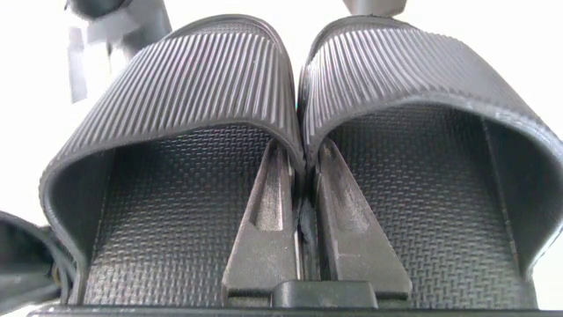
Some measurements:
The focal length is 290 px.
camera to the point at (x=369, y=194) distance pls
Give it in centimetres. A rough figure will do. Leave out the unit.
12
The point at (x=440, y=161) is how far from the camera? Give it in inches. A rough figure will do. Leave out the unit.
5
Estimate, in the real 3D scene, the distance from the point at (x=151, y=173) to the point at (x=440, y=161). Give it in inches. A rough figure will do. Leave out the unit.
5
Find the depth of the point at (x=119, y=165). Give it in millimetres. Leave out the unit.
126
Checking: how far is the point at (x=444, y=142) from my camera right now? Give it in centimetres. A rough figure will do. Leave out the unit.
13
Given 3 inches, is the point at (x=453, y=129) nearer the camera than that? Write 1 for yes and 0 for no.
0
